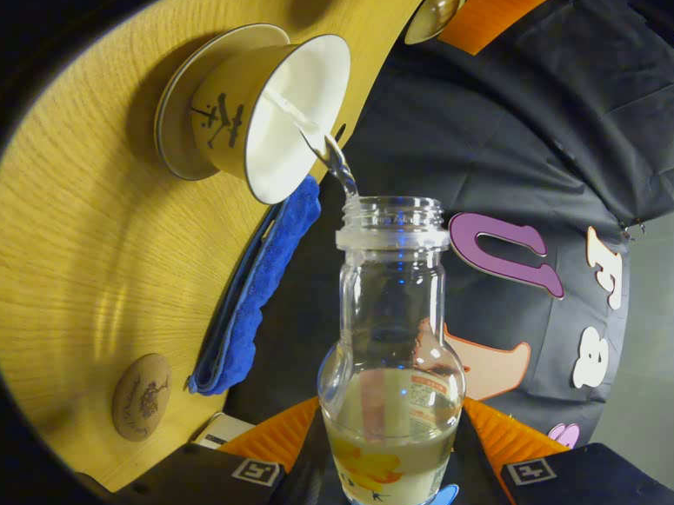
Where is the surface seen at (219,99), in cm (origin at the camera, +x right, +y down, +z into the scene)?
(-5.1, -7.0, 8.8)

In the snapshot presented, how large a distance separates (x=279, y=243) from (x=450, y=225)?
0.46 meters

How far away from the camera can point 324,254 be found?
61.4 cm

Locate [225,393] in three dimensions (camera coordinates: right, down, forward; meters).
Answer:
(-0.251, 0.318, 0.477)

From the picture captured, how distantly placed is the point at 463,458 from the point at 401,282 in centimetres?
9.1

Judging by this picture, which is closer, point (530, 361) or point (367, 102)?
point (530, 361)

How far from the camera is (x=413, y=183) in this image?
71.6 centimetres

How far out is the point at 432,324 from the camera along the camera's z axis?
0.09m

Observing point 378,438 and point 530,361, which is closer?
point 378,438

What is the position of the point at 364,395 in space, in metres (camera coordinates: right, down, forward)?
(0.008, 0.058, 0.088)

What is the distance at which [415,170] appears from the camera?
2.401 feet

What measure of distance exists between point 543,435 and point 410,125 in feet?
2.97

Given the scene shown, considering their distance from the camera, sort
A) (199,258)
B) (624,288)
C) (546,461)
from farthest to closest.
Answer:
(624,288) > (199,258) > (546,461)

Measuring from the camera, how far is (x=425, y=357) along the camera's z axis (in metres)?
0.09

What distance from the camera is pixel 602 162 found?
65.6 cm

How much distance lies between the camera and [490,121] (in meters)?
0.78

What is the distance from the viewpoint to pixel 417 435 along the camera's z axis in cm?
8.0

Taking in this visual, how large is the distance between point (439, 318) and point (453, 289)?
1.819ft

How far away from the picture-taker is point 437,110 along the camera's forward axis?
0.79 m

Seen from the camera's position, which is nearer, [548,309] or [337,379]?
[337,379]

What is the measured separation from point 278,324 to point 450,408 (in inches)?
19.75

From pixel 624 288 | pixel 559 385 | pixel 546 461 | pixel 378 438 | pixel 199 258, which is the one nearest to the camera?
pixel 546 461

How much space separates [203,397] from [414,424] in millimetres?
427
